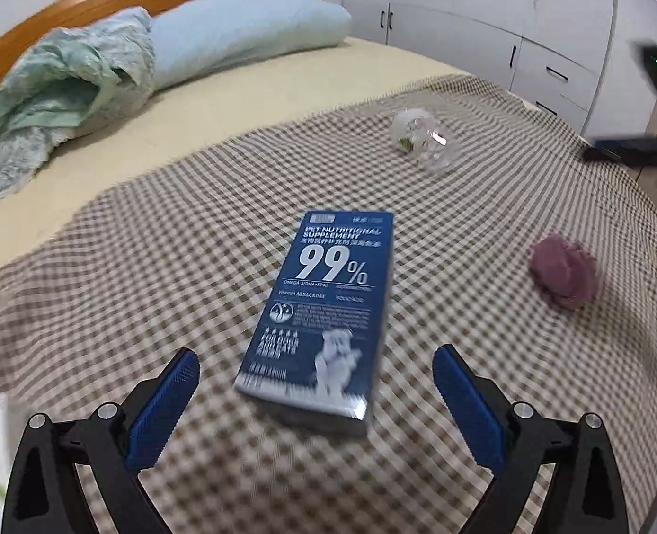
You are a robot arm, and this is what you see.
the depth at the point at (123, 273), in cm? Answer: ~21.8 centimetres
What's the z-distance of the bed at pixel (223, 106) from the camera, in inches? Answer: ~19.5 inches
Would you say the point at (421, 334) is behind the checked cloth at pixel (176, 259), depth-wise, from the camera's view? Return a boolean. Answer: False
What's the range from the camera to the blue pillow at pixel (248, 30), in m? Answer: ~0.658 metres
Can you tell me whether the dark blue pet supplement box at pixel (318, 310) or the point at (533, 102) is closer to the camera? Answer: The dark blue pet supplement box at pixel (318, 310)
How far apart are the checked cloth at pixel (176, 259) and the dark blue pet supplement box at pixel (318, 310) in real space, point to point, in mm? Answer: ~163 millimetres
